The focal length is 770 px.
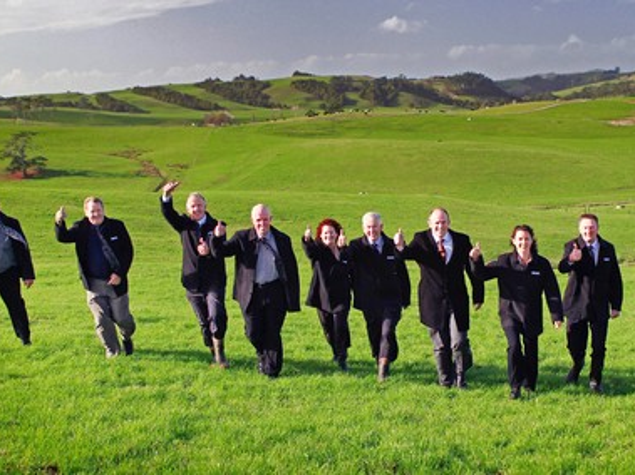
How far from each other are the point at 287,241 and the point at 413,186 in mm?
59276

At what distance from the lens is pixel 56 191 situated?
152 ft

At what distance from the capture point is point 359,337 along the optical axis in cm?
1655

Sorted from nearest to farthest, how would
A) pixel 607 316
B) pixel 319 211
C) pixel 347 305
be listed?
pixel 607 316 < pixel 347 305 < pixel 319 211

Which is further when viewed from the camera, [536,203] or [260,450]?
[536,203]

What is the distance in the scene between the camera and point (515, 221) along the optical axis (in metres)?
44.9

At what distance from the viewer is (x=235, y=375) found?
12.1 m

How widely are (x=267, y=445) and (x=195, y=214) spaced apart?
18.6 ft

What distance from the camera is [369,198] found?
49623 mm

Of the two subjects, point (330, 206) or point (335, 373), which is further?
point (330, 206)

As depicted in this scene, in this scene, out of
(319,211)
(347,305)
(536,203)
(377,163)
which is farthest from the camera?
(377,163)

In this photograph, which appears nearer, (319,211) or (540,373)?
(540,373)

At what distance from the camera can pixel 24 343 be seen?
46.7 feet

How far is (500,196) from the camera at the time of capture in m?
66.1

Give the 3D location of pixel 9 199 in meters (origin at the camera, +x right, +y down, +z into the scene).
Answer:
(-16.05, -1.97, 41.90)

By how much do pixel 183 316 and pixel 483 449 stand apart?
10812mm

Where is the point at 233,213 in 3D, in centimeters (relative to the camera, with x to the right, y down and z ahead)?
(-470, -138, 4412)

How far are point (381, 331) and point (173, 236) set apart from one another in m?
26.9

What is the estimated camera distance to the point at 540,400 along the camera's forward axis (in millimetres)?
10754

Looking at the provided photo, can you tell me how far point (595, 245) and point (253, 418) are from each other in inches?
225

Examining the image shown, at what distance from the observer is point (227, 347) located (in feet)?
48.6

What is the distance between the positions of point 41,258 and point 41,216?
7.85 metres

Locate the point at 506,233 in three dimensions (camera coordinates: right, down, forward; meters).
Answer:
(10.41, -0.23, 41.51)
